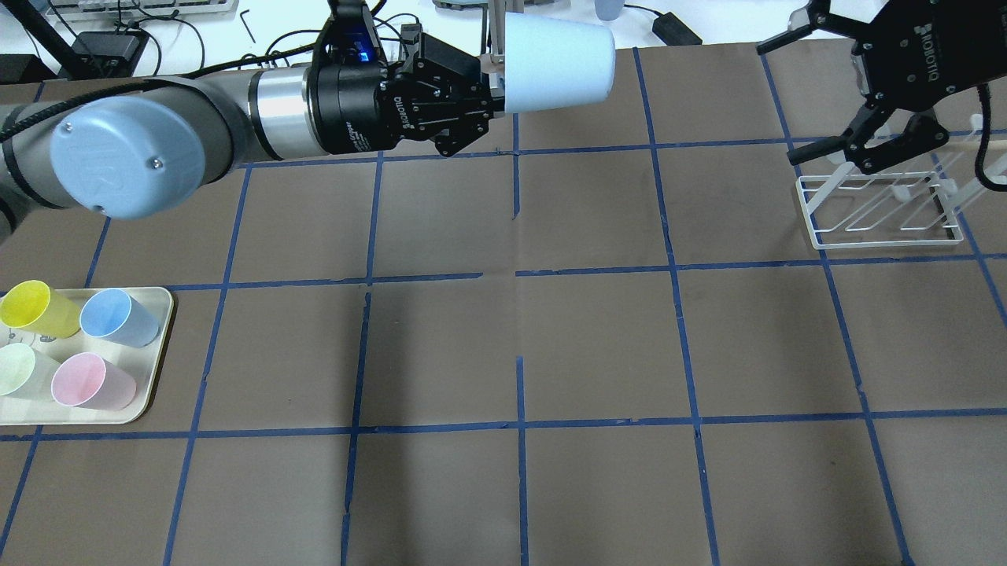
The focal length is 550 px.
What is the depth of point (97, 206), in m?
0.361
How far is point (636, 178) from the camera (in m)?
0.946
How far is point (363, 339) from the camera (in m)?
0.852
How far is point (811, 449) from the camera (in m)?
0.750
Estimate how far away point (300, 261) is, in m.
0.915
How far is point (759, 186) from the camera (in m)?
0.930
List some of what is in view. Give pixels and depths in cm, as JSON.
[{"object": "cream white plastic cup", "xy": [27, 372], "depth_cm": 78.2}, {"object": "black power adapter", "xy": [671, 31], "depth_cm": 115.5}, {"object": "blue cup top of tray", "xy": [108, 313], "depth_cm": 84.6}, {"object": "yellow plastic cup", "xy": [35, 306], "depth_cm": 85.3}, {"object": "blue cup on desk", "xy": [605, 9], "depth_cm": 118.7}, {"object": "beige plastic tray", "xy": [82, 360], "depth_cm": 79.4}]
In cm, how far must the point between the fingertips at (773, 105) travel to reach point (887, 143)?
9.2
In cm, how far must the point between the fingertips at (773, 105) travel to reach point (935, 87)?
10.4
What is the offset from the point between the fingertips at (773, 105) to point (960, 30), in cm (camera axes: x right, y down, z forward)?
8.2, -2.3, -8.2
